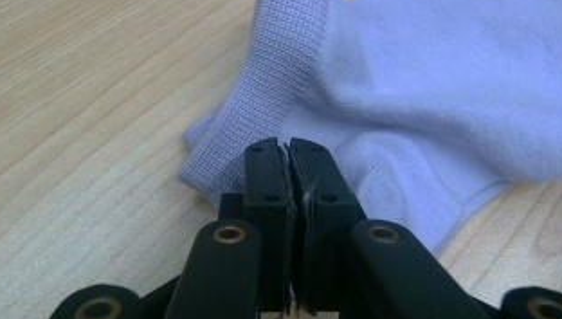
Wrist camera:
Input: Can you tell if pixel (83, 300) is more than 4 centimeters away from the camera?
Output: Yes
